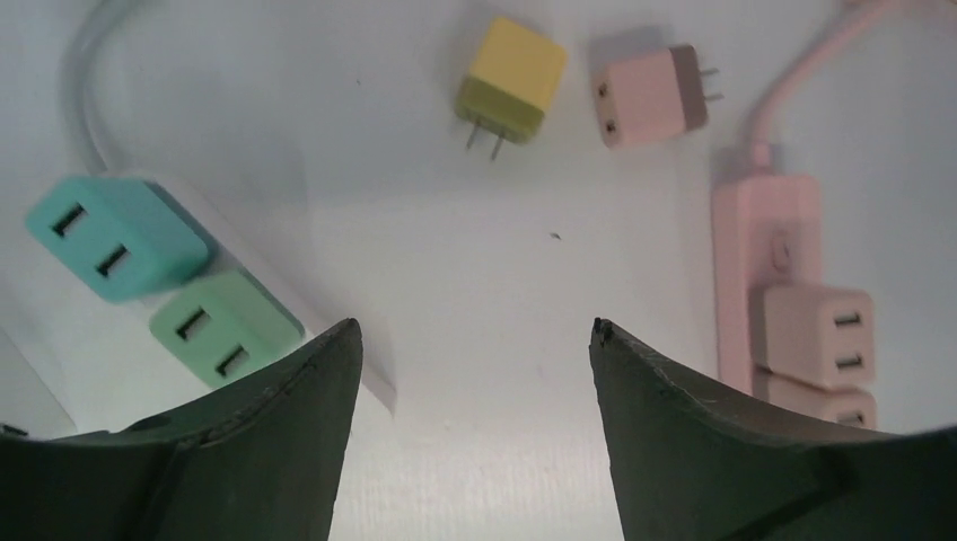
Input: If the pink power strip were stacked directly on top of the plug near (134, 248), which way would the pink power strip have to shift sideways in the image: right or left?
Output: Left
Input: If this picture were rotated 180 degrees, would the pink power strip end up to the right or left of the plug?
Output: Left
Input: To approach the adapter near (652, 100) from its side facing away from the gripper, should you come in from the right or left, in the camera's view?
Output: Right
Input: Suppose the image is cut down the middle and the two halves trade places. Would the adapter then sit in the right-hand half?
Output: No
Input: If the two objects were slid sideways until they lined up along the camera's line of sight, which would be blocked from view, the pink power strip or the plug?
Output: The pink power strip
